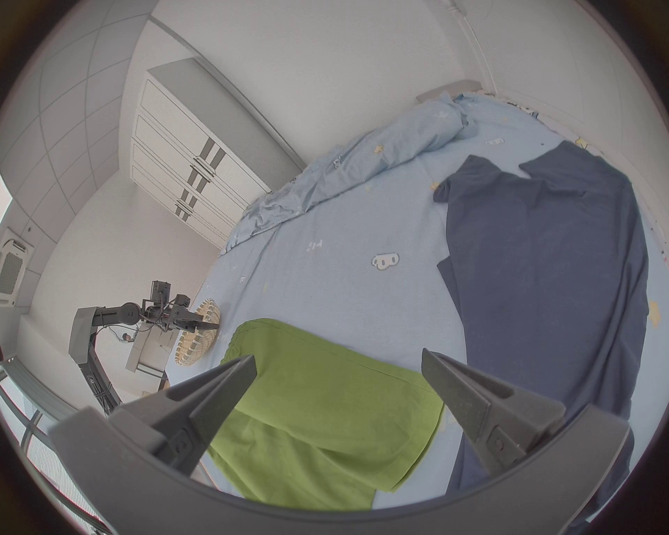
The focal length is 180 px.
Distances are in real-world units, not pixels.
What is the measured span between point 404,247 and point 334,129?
1.477 meters

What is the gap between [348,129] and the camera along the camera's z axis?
1.249 meters

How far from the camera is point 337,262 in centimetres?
39.3

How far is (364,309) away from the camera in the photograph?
28.6 centimetres

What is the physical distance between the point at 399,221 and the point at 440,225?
86mm

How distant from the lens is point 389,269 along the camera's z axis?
301mm

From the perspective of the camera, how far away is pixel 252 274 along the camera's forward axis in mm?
652

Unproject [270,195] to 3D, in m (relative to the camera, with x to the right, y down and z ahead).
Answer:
(-0.413, -0.472, 1.098)

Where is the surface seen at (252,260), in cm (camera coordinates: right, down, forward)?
(-34.9, -3.3, 74.0)

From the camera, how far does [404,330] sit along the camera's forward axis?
228 mm

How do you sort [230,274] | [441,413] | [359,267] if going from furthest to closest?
[230,274] > [359,267] > [441,413]

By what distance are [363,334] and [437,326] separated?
107mm

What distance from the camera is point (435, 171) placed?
0.364 m

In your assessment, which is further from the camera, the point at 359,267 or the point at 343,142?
the point at 343,142

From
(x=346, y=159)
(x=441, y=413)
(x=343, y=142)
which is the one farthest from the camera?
(x=343, y=142)

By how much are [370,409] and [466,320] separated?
156 mm

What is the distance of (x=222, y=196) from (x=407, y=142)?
1.654 m

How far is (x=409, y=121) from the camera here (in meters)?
0.454

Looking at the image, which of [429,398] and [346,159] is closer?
[429,398]

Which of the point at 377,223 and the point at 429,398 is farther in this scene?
the point at 377,223

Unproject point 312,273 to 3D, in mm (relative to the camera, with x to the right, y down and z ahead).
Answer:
(-48, 14, 424)

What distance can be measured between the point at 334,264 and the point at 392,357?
230mm

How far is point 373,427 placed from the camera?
16.6 cm
